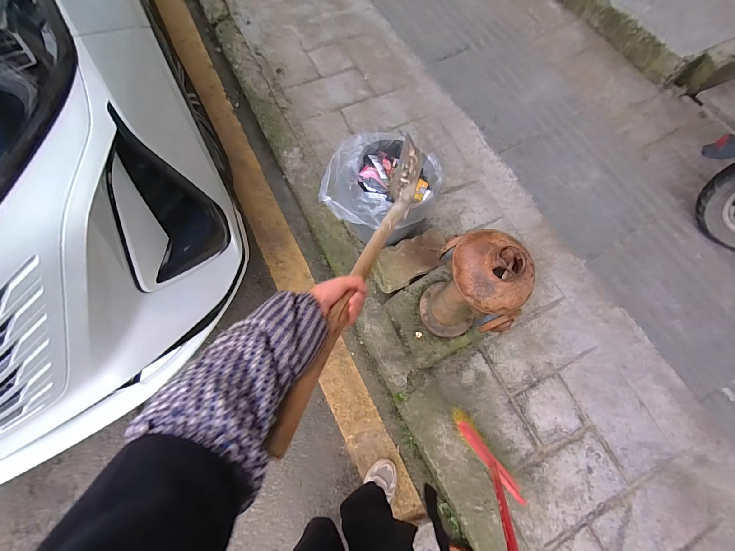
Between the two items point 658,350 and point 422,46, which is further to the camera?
point 422,46

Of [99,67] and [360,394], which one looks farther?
[360,394]

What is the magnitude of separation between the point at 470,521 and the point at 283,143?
61.92 inches

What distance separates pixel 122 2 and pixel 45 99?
28.1 cm

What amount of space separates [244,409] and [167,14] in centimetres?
241.0

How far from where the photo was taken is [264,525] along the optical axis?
3.449 ft

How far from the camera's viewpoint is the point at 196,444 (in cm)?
26.7

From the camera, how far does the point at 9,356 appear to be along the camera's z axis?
51.7cm

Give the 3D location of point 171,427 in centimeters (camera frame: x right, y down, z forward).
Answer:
(-16.3, 12.6, 27.1)

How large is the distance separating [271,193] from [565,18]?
196.5 centimetres

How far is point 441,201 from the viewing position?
4.486ft

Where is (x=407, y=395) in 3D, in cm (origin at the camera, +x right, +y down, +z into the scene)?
(13.5, 41.2, 111.5)

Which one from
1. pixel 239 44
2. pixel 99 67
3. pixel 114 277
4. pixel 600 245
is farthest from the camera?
pixel 239 44

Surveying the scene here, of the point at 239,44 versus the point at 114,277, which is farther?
the point at 239,44

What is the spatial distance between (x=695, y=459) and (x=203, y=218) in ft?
5.553

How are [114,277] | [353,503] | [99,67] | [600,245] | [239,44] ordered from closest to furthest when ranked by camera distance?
[99,67] < [114,277] < [353,503] < [600,245] < [239,44]

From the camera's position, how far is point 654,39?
166.6cm

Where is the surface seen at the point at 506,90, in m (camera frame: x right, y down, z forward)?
(0.706, -0.943, 1.656)

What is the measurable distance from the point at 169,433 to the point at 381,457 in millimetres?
1024

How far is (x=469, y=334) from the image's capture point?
1058mm

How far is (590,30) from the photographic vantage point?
186.8 cm

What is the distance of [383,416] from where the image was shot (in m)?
1.169

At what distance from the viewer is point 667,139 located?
5.219 feet
